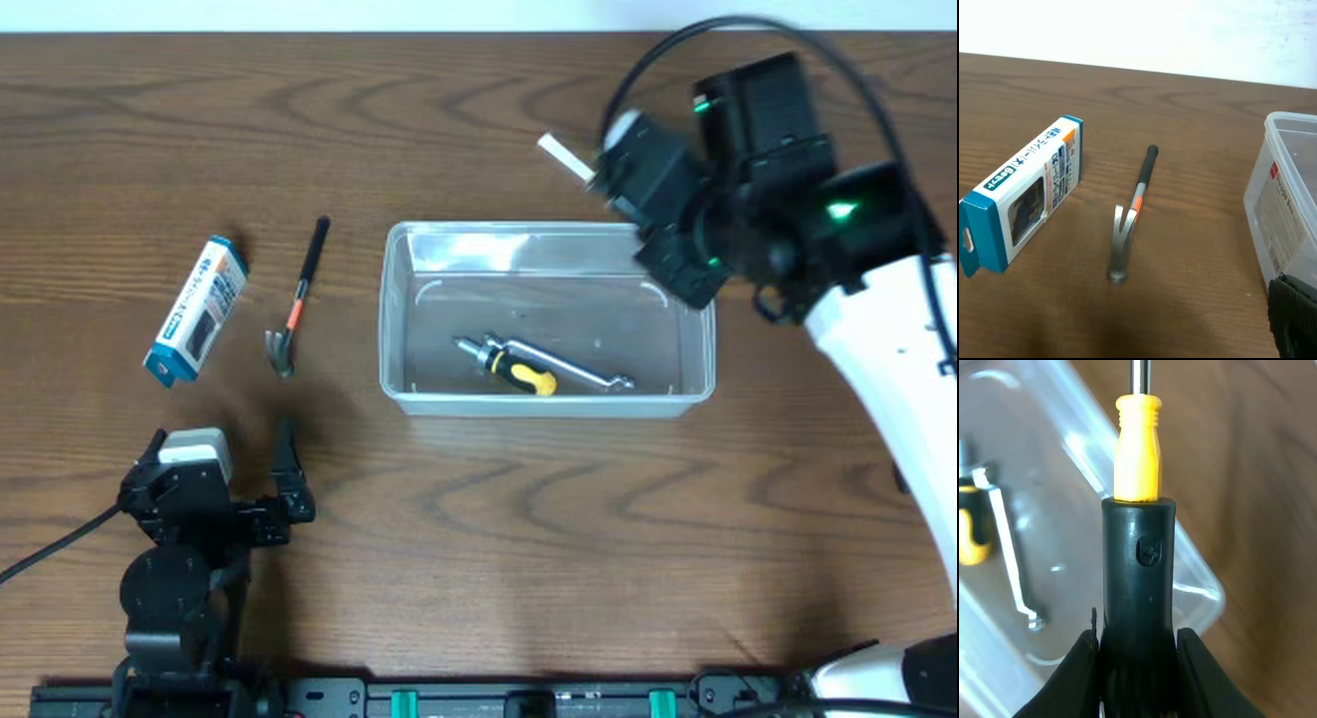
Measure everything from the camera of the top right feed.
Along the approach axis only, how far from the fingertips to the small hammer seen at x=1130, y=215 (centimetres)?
13.3 cm

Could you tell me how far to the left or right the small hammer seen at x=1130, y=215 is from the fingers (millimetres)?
right: 17 mm

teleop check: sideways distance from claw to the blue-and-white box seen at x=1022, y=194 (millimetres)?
left: 65 mm

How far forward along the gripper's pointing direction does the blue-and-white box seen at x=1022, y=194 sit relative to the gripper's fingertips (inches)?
5.6 in

